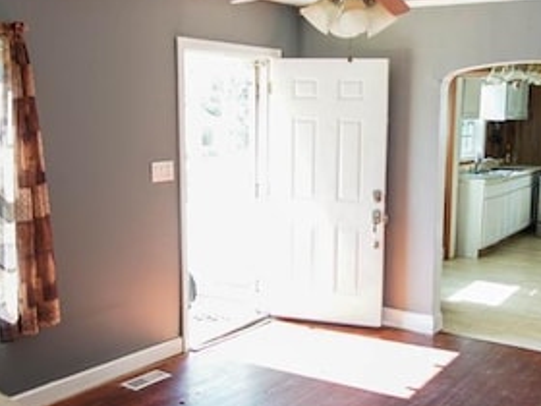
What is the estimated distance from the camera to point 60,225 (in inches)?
149

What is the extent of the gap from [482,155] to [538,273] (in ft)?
8.10

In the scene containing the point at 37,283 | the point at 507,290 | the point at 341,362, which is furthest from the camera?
the point at 507,290

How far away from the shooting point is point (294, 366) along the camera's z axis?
14.1 ft

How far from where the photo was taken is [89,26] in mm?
3805

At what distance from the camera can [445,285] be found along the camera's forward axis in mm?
6190

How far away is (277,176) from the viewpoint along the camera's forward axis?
512 centimetres

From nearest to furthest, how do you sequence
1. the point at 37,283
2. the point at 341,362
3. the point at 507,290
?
1. the point at 37,283
2. the point at 341,362
3. the point at 507,290

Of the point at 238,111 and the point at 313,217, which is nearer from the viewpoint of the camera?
the point at 313,217

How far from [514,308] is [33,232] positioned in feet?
12.7

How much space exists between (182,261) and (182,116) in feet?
3.14

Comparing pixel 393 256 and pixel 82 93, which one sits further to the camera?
pixel 393 256

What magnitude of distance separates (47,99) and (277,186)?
6.43ft

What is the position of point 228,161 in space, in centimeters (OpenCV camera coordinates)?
(-37, -39, 632)

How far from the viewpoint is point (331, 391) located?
3874 millimetres

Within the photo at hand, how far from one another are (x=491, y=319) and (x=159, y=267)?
265 cm

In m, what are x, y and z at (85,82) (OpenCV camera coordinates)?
(-1.00, -0.67, 3.82)

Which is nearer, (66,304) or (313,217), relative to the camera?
(66,304)

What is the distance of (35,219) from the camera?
11.6 ft

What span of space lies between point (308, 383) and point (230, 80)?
3.27m

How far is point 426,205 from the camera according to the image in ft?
15.7

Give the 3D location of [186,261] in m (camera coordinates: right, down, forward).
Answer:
(-0.55, 0.39, 4.54)

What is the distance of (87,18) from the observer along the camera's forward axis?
3790mm
